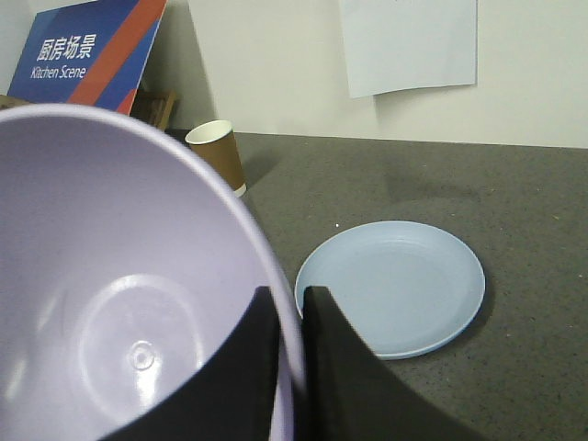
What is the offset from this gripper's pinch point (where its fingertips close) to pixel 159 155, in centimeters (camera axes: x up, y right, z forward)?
(4.5, -3.9, 1.0)

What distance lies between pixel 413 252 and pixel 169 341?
1.623ft

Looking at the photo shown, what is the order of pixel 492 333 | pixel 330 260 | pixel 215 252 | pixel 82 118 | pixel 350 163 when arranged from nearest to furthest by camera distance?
pixel 82 118 < pixel 215 252 < pixel 492 333 < pixel 330 260 < pixel 350 163

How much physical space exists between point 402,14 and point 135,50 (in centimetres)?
54.9

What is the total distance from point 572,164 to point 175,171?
0.735m

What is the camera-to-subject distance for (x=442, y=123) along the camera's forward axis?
83.6cm

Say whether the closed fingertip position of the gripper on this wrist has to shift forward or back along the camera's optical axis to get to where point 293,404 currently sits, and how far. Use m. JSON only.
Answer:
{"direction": "back", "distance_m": 0.026}

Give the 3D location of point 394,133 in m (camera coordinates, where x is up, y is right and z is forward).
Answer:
(0.144, 0.200, 0.901)

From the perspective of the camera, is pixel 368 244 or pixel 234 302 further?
pixel 368 244

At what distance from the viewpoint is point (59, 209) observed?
148mm

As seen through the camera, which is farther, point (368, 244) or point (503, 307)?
point (368, 244)

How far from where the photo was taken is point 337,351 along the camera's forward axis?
0.083m

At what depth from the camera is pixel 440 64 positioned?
29.95 inches

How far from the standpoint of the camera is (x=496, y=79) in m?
0.742

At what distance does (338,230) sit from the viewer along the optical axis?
70.1 cm

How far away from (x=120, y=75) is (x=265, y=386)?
998 millimetres

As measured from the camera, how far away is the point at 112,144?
0.423 ft

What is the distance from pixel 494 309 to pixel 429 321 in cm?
7.5

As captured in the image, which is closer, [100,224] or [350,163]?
[100,224]

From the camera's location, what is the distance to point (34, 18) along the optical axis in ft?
4.150

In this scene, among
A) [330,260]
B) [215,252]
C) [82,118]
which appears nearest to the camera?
[82,118]

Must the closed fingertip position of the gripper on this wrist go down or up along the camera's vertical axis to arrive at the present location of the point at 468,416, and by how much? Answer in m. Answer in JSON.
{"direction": "down", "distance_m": 0.164}

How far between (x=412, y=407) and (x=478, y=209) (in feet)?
2.129

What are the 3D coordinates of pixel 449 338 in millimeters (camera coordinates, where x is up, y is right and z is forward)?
(-134, 157, 460)

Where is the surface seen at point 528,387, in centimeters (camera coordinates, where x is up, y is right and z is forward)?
(-17.1, 22.1, 42.9)

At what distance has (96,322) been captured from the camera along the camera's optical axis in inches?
6.22

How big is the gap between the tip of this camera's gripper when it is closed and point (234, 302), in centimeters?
3.1
